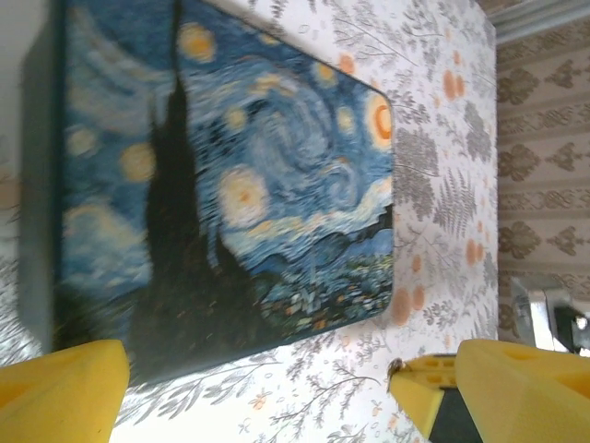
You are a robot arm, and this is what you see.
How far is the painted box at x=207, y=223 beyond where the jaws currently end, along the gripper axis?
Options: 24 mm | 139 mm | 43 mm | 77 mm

43 mm

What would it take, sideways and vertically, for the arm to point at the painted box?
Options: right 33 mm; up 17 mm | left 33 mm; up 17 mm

left 33 mm; up 17 mm

